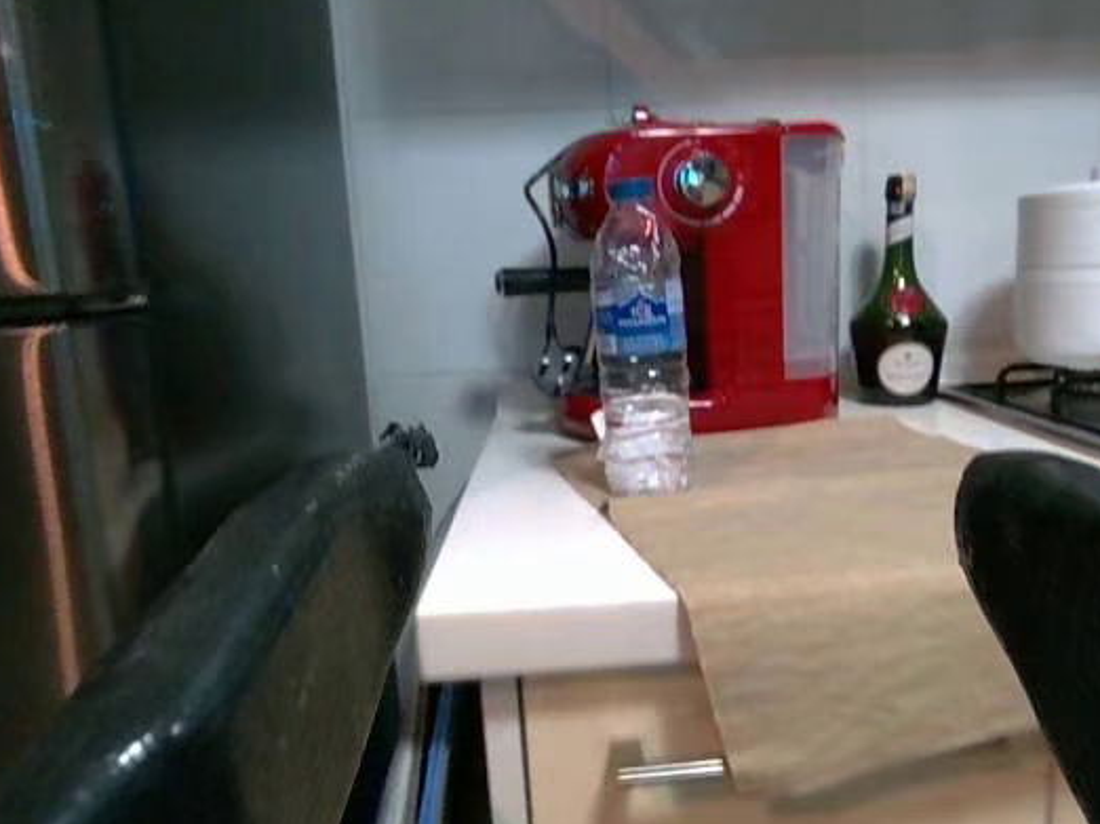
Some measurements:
Input: Can you tell how far the red coffee machine near <744, 190> is from the camera? [inches] Answer in a sentence.
Output: Its depth is about 28.3 in.
Input: Can I get the width of the bottle near <633, 264>? [inches] Tell me briefly.
Output: 2.4 in wide.
Input: Can u tell how long the bottle near <633, 264> is
[inches] Tell me briefly.
Output: 8.2 in, roughly.
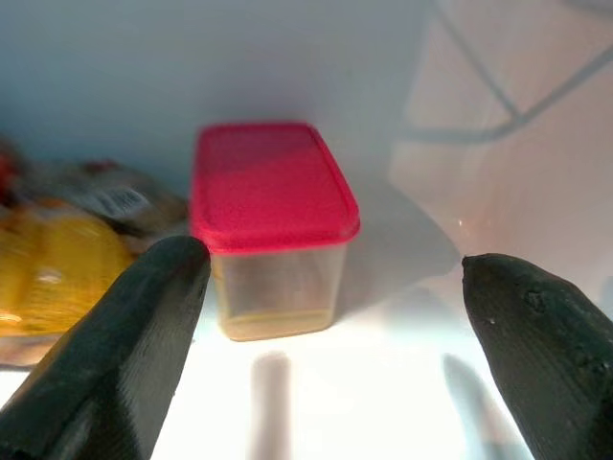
Input: Can you tell how far the red lid near <271, 191> is from the camera? [inches] Answer in a sentence.
Output: Its depth is about 5.9 in.
Input: Can I get the width of the pink-lidded container near <275, 215>? [inches] Tell me briefly.
Output: 2.4 in wide.
Input: Can u tell how long the pink-lidded container near <275, 215> is
[inches] Tell me briefly.
Output: 4.0 in, roughly.
